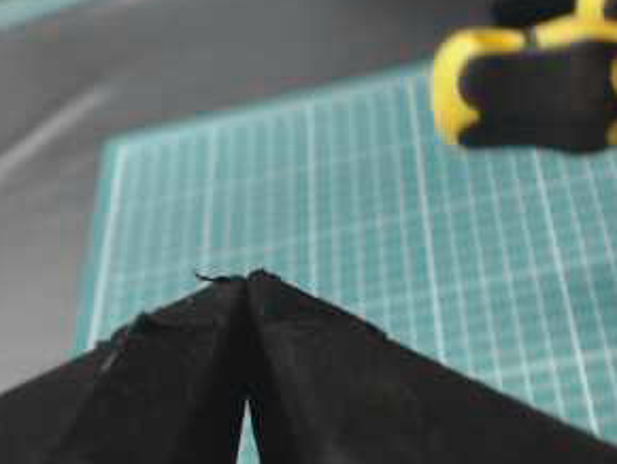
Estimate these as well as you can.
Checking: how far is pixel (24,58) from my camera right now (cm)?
74.0 centimetres

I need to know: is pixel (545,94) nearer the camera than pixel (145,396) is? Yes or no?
no

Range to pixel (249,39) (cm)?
69.7 centimetres

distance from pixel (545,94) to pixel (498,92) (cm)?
1.0 centimetres

